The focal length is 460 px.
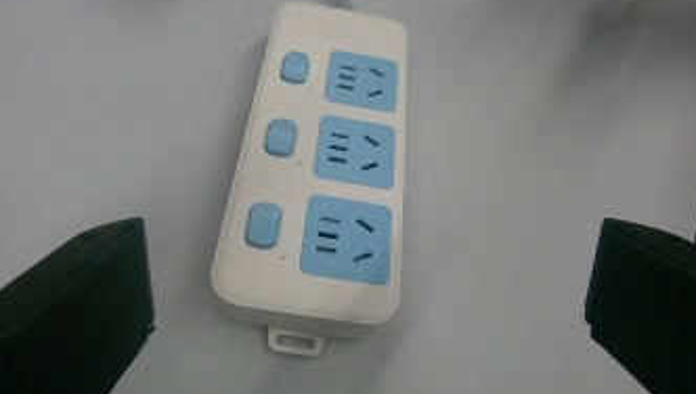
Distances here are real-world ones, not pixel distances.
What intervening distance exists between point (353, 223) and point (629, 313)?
0.363ft

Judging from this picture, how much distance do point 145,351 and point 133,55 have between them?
15.9 centimetres

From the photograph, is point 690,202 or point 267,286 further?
point 690,202

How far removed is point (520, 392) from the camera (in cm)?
18.7

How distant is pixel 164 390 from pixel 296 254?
0.230 feet

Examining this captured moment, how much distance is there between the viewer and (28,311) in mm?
57

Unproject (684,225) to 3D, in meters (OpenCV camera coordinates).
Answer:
(0.177, 0.015, 0.247)

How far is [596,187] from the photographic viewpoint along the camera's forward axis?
0.818 ft

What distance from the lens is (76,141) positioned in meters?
0.21

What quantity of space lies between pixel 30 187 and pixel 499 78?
0.26m

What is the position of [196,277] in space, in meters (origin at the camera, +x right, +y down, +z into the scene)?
(-0.064, 0.034, 0.186)

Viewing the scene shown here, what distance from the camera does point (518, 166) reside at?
24.7 cm

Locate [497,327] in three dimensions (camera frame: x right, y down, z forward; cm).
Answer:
(6.5, 5.7, 19.9)

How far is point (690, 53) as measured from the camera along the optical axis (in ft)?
1.07

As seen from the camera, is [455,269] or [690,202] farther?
[690,202]

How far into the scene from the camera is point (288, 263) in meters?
0.17

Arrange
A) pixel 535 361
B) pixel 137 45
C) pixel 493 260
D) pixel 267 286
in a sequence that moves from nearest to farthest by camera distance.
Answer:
pixel 267 286
pixel 535 361
pixel 493 260
pixel 137 45

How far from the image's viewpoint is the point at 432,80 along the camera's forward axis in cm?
26.9

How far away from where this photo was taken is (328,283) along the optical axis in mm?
166

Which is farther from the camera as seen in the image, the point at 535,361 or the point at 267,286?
the point at 535,361

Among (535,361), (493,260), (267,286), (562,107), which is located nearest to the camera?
(267,286)

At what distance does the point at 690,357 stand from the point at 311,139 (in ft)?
0.50

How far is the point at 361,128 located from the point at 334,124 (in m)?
0.01
